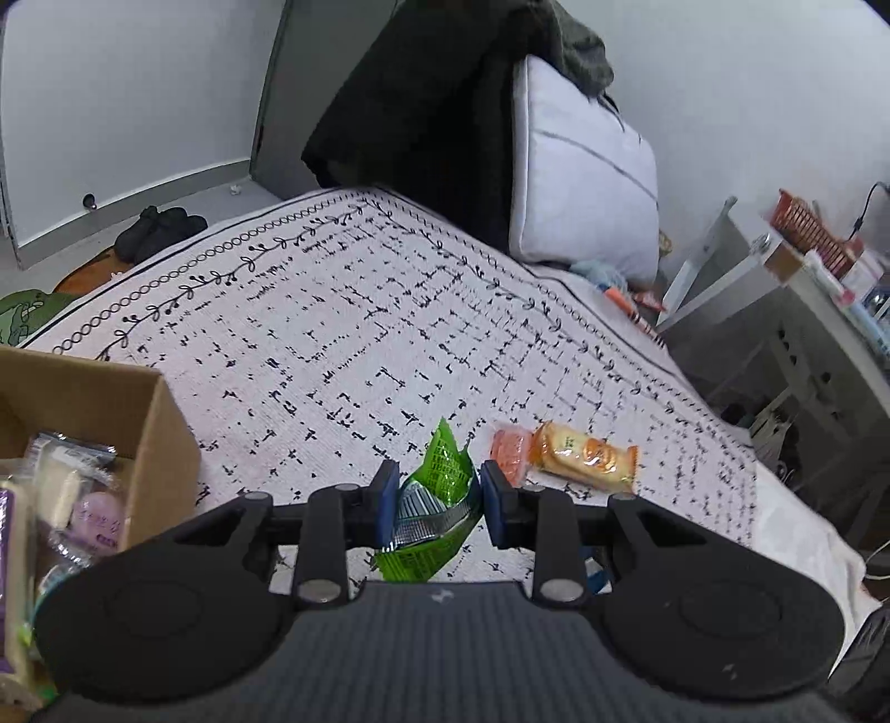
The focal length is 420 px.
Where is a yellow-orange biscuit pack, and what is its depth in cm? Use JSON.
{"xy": [584, 456], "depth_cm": 30.2}
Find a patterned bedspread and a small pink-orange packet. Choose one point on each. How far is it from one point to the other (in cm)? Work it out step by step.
Patterned bedspread: pixel (356, 312), depth ≈ 34.9 cm
Small pink-orange packet: pixel (512, 451), depth ≈ 29.2 cm
Offset across the image ≈ 16.5 cm
Depth offset = 34.9 - 29.2 = 5.7 cm
Distance = √(offset across the image² + depth offset²) = √(16.5² + 5.7²) = 17.5 cm
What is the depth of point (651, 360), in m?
0.45
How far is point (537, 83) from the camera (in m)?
0.42
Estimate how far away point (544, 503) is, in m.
0.10
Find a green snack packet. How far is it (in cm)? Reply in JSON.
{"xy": [437, 504], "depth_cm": 13.4}
